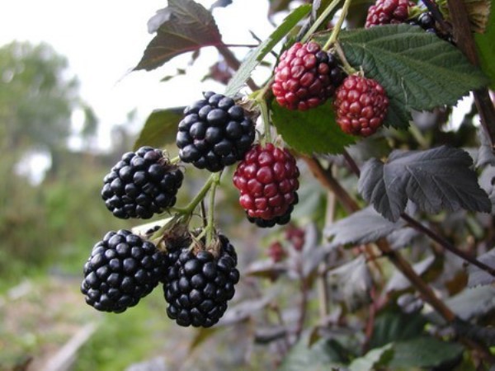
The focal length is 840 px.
The camera sees the serrated green leaf at pixel (410, 68) at a depth of 24 centimeters.
The blackberry stem at pixel (211, 208) sits 25 centimeters from the camera.
In this image, the depth of the black ripe blackberry at pixel (200, 284) is roughly 24 centimeters.
The z-distance from the camera to pixel (457, 96) is 24 centimeters.
In this image, the depth of pixel (292, 94) is roughly 23 centimeters.
From the lens, pixel (112, 182) is about 26 centimeters away.
